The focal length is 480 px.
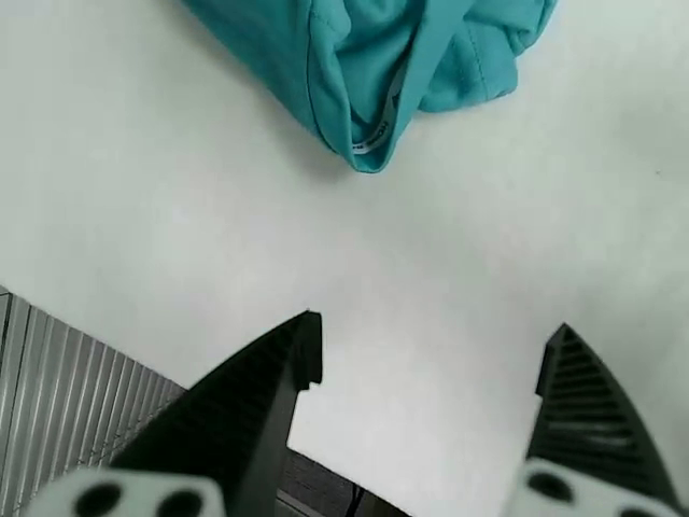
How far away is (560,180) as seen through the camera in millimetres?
188

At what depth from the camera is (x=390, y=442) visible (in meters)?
0.232

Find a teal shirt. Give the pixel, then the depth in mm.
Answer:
(377, 55), 171 mm

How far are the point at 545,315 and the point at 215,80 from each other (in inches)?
7.02

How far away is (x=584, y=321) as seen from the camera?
19.4cm

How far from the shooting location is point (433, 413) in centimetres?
22.2

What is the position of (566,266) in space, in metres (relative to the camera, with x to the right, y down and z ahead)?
(0.088, 0.003, 0.193)

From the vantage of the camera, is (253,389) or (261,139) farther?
(261,139)

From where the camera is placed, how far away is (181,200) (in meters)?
0.244

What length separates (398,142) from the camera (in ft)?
0.671

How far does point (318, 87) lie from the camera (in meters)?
0.175

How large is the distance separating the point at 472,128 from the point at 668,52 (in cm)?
7.0

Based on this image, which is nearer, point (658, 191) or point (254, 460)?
point (254, 460)

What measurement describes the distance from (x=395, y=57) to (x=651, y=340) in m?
0.144

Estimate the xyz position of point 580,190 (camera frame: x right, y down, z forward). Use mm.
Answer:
(90, -26, 186)

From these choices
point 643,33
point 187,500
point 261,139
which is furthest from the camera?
point 261,139

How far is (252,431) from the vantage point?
0.297 ft
